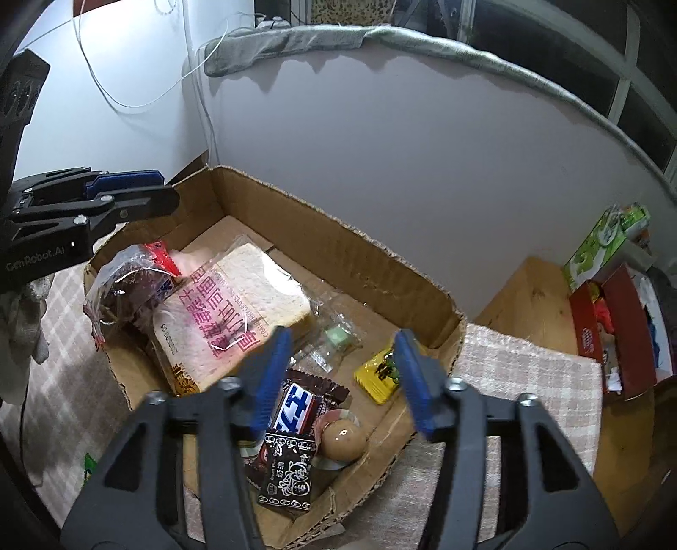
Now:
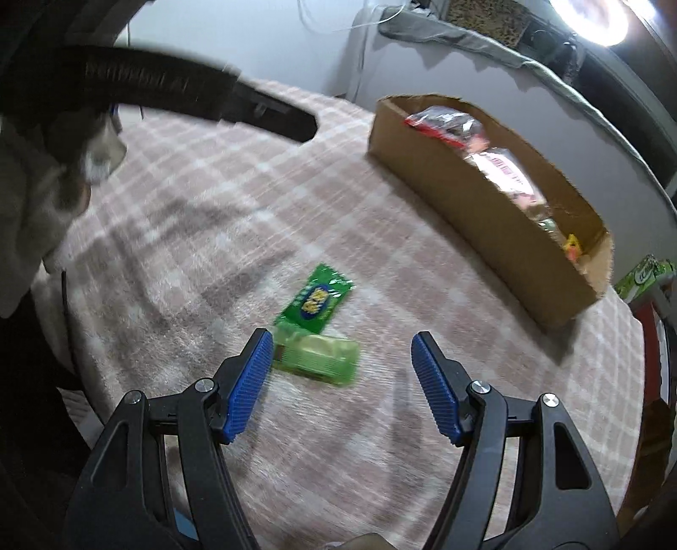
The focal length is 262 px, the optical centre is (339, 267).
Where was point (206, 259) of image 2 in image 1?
[52, 440]
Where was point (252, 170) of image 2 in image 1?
[58, 356]
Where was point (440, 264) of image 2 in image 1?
hidden
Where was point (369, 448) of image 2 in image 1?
out of view
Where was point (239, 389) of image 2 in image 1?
on the gripper
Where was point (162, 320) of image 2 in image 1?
out of view
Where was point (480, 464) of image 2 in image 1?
on the gripper
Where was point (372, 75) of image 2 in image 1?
[221, 122]
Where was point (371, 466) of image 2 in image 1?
out of view
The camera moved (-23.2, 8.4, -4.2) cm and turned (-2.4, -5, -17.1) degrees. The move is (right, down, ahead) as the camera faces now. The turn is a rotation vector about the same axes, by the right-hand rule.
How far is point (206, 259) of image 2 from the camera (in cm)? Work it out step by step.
Same point in image 1: (52, 440)
Lens distortion: too large to triangulate
Estimated depth ≈ 15.4 cm
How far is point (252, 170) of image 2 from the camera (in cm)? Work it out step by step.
Same point in image 1: (58, 356)
Lens distortion: too large to triangulate
Estimated depth ≈ 21.2 cm
